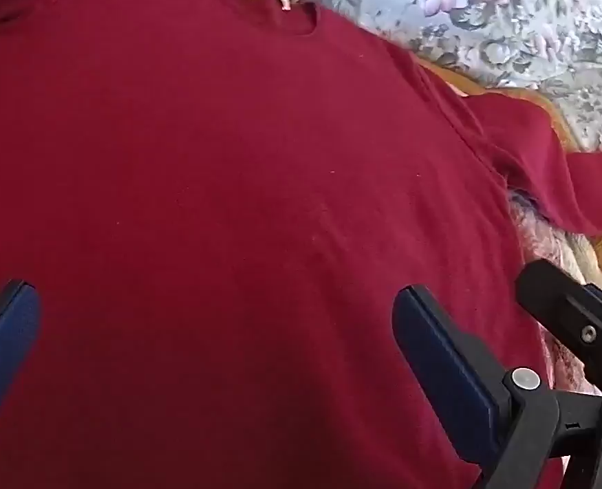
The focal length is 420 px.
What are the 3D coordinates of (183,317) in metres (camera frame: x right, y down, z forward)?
(-0.041, 0.027, 0.147)

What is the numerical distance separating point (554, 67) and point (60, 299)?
642 millimetres

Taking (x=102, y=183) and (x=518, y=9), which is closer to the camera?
(x=102, y=183)

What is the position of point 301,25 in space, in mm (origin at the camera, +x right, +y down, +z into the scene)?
(6, -189, 336)

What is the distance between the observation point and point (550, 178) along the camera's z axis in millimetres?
374

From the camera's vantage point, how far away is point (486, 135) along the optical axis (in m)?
0.346

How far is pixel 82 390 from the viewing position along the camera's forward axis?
11.7 cm

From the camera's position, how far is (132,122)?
0.590 ft

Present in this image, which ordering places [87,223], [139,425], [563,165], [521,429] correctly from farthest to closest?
[563,165], [87,223], [139,425], [521,429]

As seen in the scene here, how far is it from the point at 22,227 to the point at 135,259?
0.045m

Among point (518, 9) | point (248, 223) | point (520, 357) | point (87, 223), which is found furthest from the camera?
point (518, 9)

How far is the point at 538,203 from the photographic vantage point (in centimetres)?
33.6

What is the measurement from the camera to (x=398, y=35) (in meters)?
0.445

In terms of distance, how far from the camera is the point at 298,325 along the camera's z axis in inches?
6.65

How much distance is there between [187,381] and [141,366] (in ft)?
0.054

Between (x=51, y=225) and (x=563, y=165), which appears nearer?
(x=51, y=225)

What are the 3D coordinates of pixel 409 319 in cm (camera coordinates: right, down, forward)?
(2.9, 2.0, 11.0)

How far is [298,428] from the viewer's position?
149 mm

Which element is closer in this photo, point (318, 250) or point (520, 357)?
point (318, 250)

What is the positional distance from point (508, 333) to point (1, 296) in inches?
10.28

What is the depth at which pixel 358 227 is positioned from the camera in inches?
8.61

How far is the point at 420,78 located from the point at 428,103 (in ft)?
0.120

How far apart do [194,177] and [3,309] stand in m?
0.112
